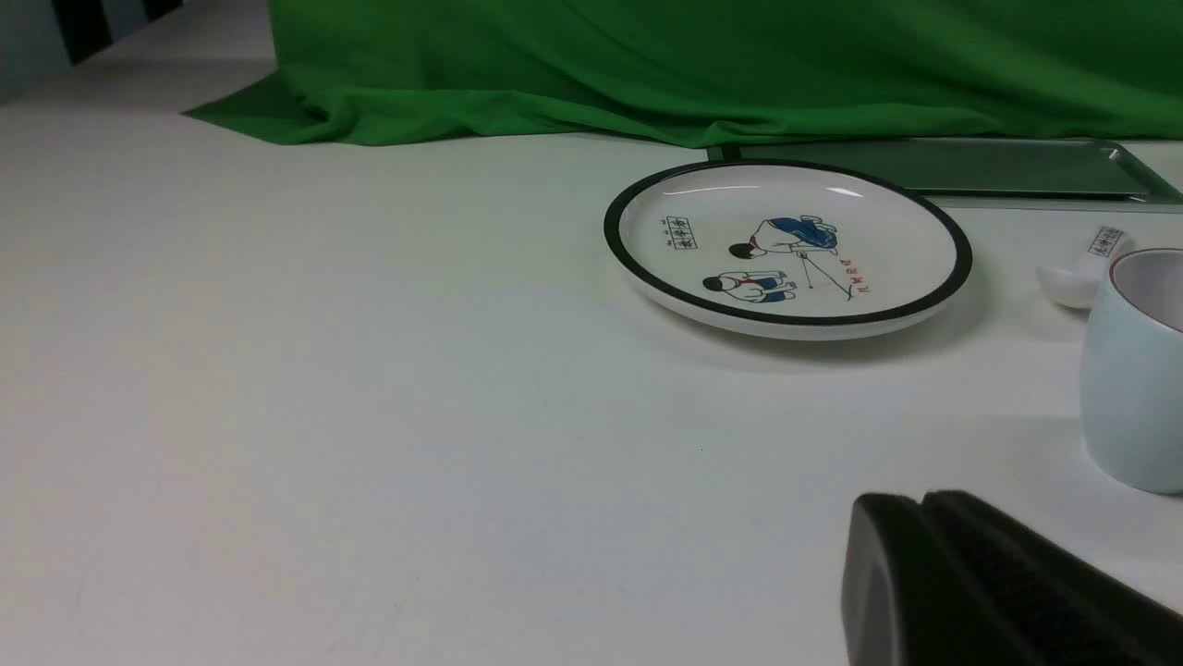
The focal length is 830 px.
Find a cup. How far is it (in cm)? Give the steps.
Pixel: (1132, 369)
Endpoints: (1131, 252), (1131, 487)
Apparent size = 487 - 252 = 235 px
True size ≈ 9.0 cm
Depth = focal length * true size / apparent size = 830 * 9.0 / 235 = 31.8 cm
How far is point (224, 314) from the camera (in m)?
0.42
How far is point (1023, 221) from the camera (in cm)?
50.9
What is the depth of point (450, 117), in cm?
60.3
